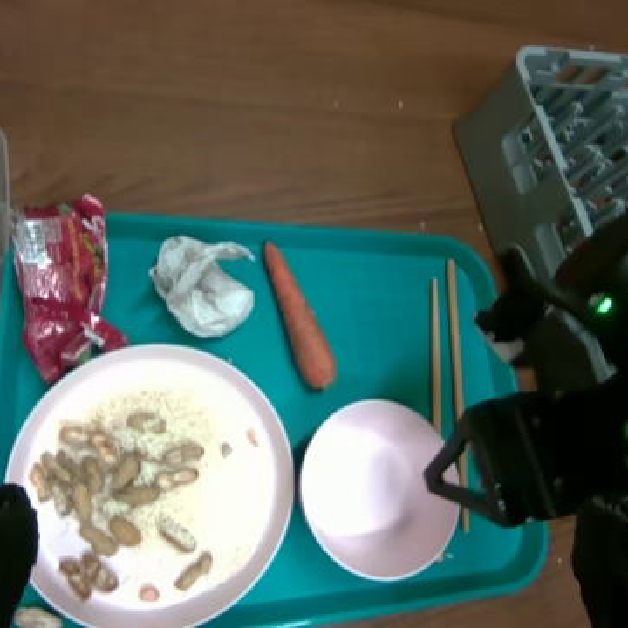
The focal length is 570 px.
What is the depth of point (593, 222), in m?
0.58
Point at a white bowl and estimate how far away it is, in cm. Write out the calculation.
Location: (381, 522)
Opposite edges: (356, 404), (396, 578)
Size in pixels = √((396 - 356)² + (578 - 404)²) = 179 px
Actual size ≈ 11.9 cm
Distance = focal length × actual size / size in pixels = 570 × 11.9 / 179 = 37.9 cm
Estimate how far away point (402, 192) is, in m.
0.56
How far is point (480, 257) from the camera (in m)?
0.54
